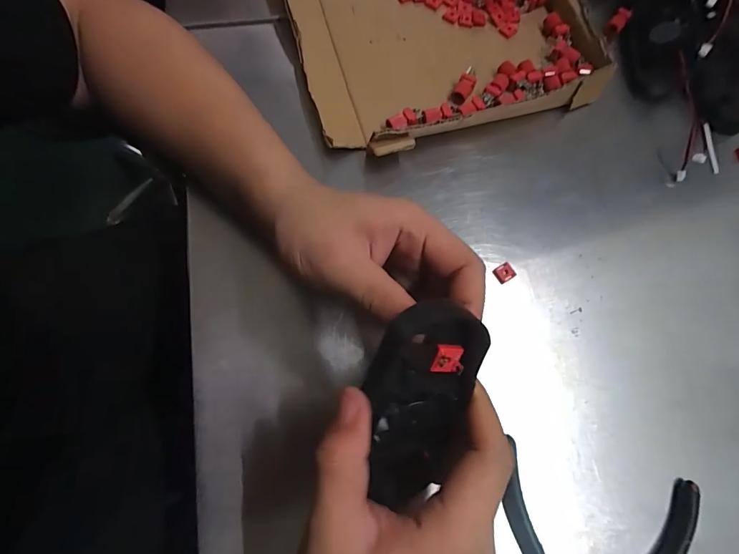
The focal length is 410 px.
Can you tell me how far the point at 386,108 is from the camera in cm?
38.5

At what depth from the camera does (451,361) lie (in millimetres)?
185

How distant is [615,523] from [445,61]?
1.276ft

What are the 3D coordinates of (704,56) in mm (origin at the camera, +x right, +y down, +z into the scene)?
(298, -195, 364)

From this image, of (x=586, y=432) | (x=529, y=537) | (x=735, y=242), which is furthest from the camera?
(x=735, y=242)

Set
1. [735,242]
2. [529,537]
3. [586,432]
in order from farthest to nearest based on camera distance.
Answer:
1. [735,242]
2. [586,432]
3. [529,537]

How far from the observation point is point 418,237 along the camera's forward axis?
21.2 cm

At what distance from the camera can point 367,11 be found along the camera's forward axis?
1.272 ft

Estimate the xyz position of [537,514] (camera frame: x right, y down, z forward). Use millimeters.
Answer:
(105, 149, 258)

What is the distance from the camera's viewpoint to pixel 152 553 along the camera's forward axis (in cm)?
38.6

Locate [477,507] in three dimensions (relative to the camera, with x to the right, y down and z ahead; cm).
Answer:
(4.3, 9.2, 16.3)

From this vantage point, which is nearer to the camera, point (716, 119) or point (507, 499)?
point (507, 499)

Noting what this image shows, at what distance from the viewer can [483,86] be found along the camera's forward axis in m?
0.364

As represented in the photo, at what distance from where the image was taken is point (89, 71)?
294mm

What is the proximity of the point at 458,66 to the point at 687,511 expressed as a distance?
38.5 centimetres

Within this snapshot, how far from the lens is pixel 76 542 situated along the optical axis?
0.378m

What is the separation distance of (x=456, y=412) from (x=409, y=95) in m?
0.305

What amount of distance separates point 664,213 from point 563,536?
0.307 meters

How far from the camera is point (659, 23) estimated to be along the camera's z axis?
38.9 centimetres

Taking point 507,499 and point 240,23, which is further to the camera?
point 240,23

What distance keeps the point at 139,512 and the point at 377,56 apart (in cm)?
49.9

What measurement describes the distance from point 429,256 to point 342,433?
97 mm
